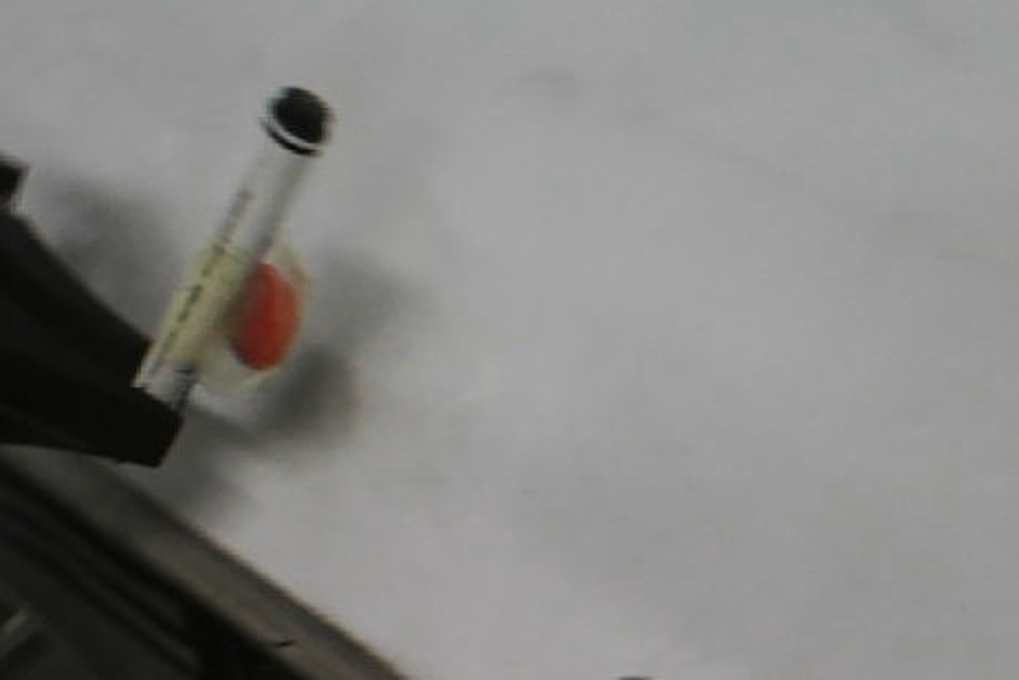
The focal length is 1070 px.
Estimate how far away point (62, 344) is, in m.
0.294
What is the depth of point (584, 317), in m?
0.289
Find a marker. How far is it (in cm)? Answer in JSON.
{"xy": [298, 119], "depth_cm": 26.0}
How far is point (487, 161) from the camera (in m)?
0.308
